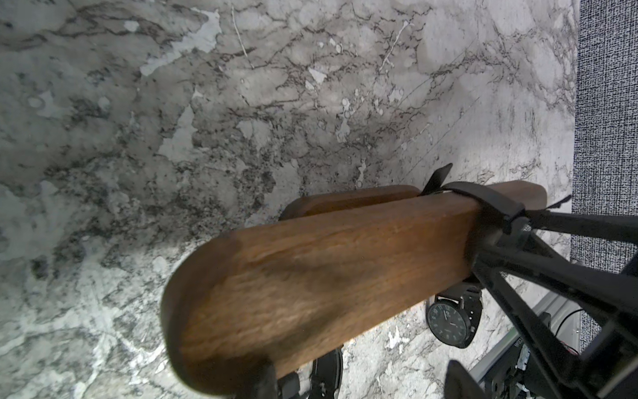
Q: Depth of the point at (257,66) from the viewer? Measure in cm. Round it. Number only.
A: 17
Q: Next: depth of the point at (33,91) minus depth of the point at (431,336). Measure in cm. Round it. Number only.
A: -14
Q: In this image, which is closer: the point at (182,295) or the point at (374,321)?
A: point at (182,295)
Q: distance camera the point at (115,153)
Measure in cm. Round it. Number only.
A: 14
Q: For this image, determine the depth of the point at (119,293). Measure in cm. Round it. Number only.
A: 14
